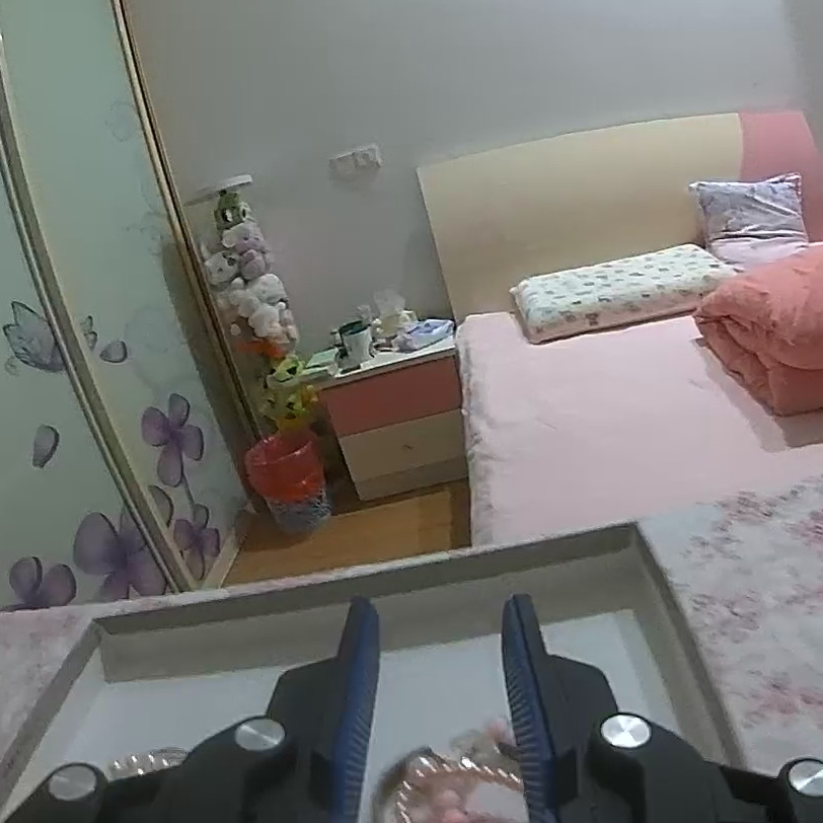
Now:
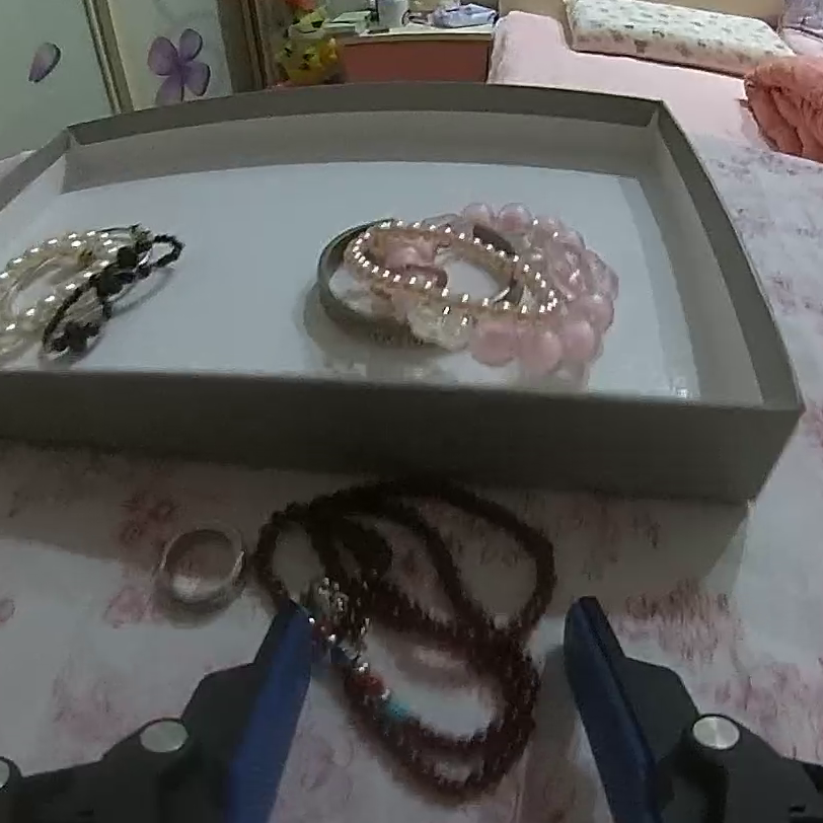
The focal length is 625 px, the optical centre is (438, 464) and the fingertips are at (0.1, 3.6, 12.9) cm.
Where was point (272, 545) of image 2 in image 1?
out of view
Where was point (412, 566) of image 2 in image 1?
out of view
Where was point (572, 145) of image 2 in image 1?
[564, 589]
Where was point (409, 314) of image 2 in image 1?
out of view
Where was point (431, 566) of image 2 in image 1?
out of view
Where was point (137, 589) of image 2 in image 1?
out of view
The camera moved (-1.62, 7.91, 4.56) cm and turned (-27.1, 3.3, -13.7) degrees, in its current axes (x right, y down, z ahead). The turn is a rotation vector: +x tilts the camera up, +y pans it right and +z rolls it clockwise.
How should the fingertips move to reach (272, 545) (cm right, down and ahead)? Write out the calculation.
Same point in image 1: out of view, so can't triangulate
Depth ≈ 14.1 cm
Right of the camera ≈ -3.9 cm
Down from the camera ≈ 1.9 cm
Offset = (right, down, depth) − fingertips = (-3.9, 1.9, 14.1) − (0.1, 3.6, 12.9) = (-4.0, -1.7, 1.2) cm
Would the fingertips close on that exact spot? no
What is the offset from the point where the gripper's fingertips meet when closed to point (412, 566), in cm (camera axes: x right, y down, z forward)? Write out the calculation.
Same point in image 1: out of view, so can't triangulate
Depth ≈ 13.8 cm
Right of the camera = (x − centre x) × depth ÷ focal length = (412 − 438) × 13.8 ÷ 625 = -0.6 cm
Down from the camera = (y − centre y) × depth ÷ focal length = (566 − 464) × 13.8 ÷ 625 = 2.3 cm
Offset = (right, down, depth) − fingertips = (-0.6, 2.3, 13.8) − (0.1, 3.6, 12.9) = (-0.7, -1.3, 0.9) cm
Would the fingertips close on that exact spot? maybe
